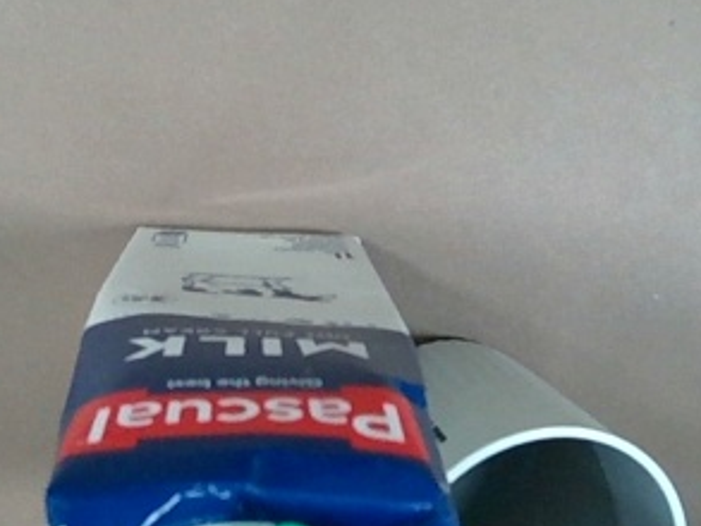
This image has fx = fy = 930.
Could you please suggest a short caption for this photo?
Pascual milk carton beside a hollow cylinder
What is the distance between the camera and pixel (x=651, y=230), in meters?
0.327 metres
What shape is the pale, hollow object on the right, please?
Cylindrical
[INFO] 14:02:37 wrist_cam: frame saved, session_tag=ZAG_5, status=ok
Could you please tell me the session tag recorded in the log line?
ZAG_5
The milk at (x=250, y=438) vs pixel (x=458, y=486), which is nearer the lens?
The milk at (x=250, y=438)
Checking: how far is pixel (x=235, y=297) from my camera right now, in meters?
0.206 metres
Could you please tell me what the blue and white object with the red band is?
A milk carton
